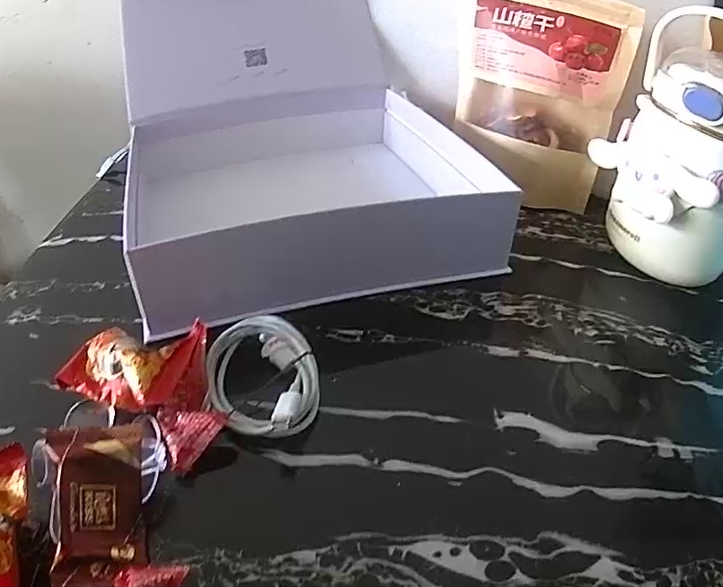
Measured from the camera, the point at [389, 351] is 285 mm away.
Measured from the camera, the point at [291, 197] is 418 mm away.
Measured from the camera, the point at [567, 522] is 204 mm away.
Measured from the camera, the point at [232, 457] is 229 mm away.
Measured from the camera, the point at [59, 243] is 386 mm away.
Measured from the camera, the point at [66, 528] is 174 mm away.
